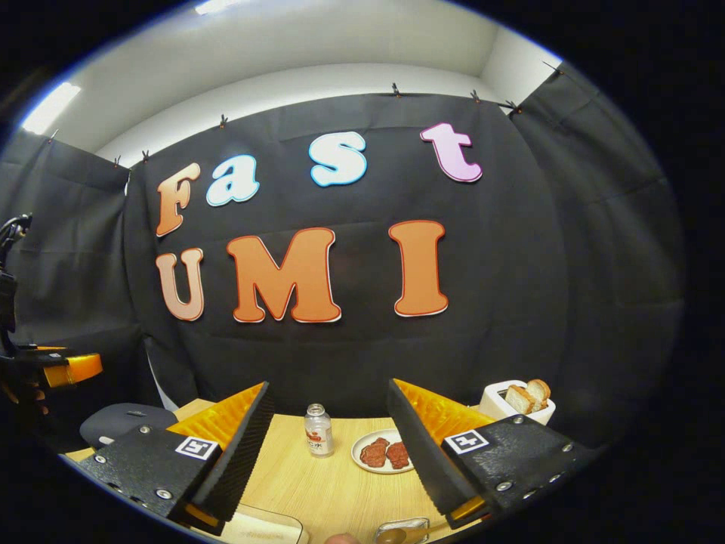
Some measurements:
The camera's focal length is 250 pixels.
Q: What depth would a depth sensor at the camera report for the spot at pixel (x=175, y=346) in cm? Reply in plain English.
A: Roughly 76.0 centimeters.
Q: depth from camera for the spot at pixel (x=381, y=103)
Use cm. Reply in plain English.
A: I'd estimate 69.6 centimeters.
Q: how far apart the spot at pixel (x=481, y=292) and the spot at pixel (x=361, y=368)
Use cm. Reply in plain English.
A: roughly 45.3 centimeters
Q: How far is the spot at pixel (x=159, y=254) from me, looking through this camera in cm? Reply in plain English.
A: The depth is 73.8 centimeters.
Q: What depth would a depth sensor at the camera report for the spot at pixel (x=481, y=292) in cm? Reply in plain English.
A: Depth: 68.2 centimeters.
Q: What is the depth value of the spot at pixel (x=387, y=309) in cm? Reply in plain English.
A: The spot at pixel (x=387, y=309) sits about 69.4 centimeters away.
